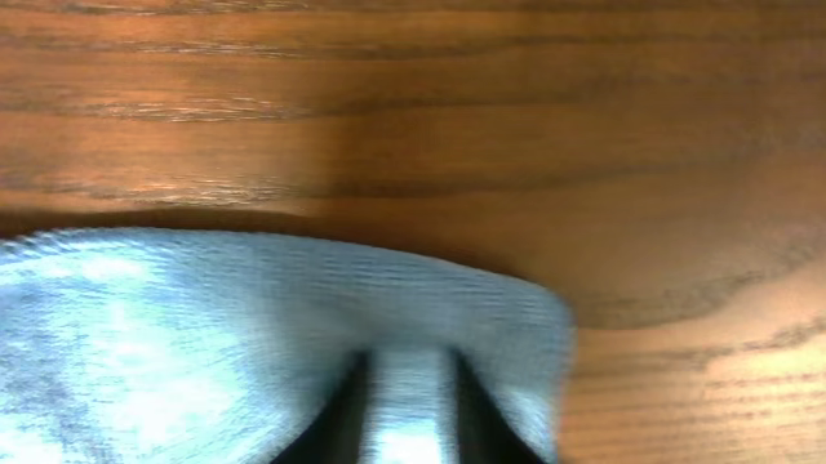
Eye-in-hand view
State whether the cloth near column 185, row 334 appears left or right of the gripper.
left
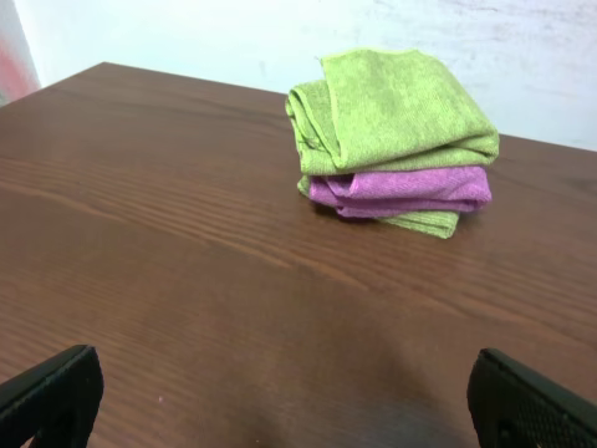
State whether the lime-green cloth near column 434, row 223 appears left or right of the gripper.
right
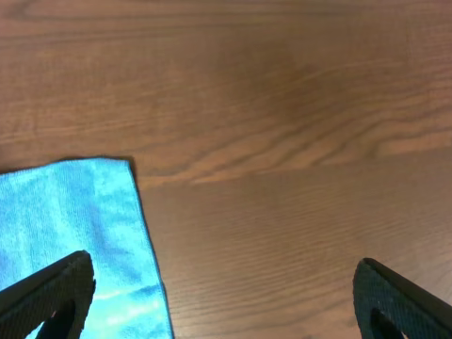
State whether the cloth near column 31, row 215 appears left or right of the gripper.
left
